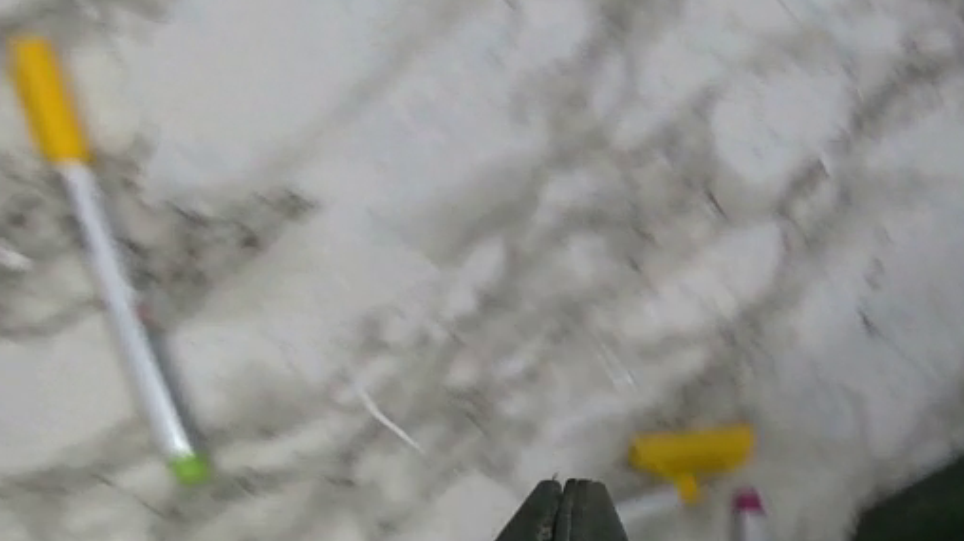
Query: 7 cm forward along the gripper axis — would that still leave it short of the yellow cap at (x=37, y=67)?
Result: Yes.
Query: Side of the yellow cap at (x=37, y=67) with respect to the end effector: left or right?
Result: Left.
